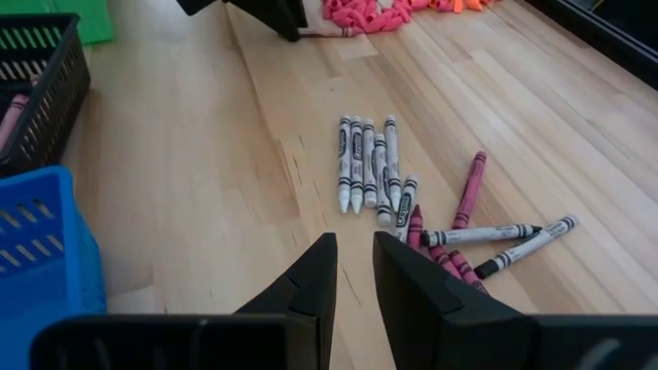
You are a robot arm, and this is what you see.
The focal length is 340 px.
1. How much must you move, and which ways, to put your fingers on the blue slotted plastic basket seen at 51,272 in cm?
Roughly 16.5 cm to the left, 5.5 cm down and 6.1 cm forward.
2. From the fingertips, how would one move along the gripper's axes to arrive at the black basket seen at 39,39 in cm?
23.4 cm to the left, 7.3 cm up and 18.6 cm forward to reach the black basket seen at 39,39.
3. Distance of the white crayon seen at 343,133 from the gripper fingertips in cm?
16.3 cm from the fingertips.
